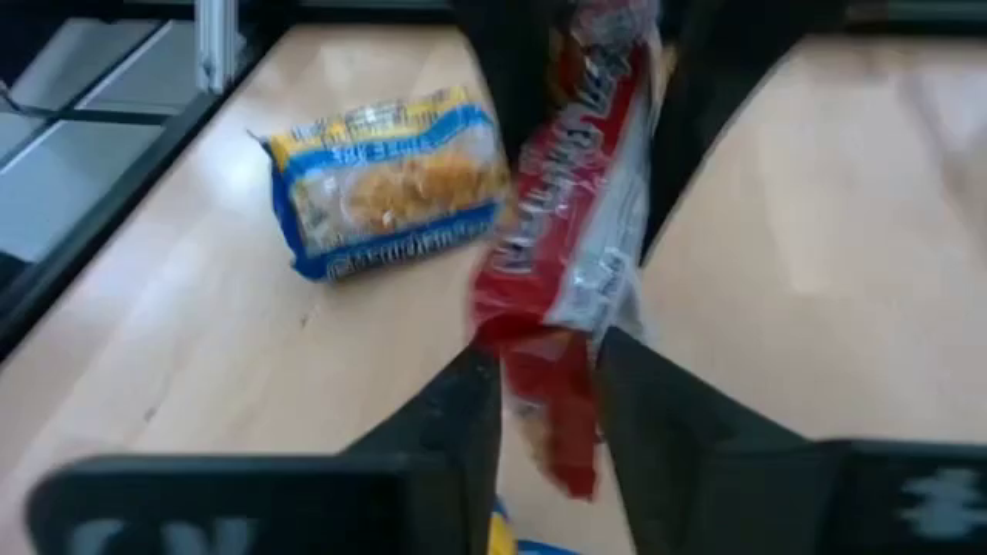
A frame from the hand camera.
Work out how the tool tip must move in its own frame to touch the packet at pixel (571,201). right 0.007 meters, up 0.032 meters, forward 0.012 meters
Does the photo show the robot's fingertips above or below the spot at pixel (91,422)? above
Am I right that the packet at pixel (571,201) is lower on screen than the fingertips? no
